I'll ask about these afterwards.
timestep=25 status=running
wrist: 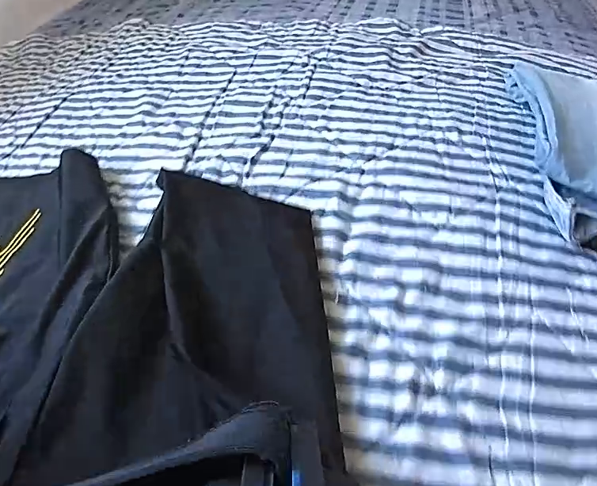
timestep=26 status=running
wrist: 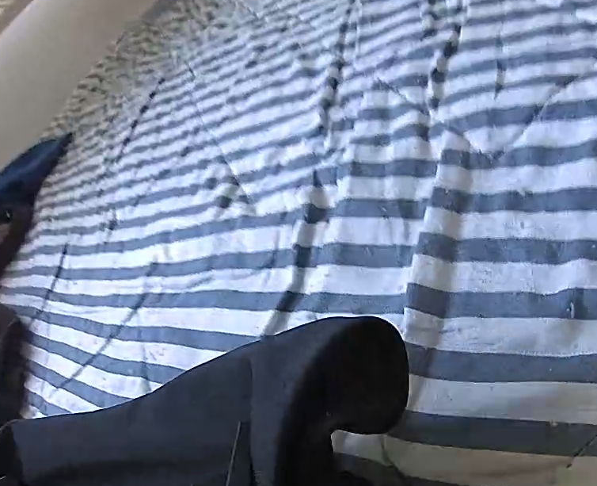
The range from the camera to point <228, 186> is 30.1cm.
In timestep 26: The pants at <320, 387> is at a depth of 11.1cm.
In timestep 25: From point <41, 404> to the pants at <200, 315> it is 13.0cm.
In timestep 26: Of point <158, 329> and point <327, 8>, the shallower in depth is point <158, 329>.
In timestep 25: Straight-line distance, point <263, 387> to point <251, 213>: 16.1cm.
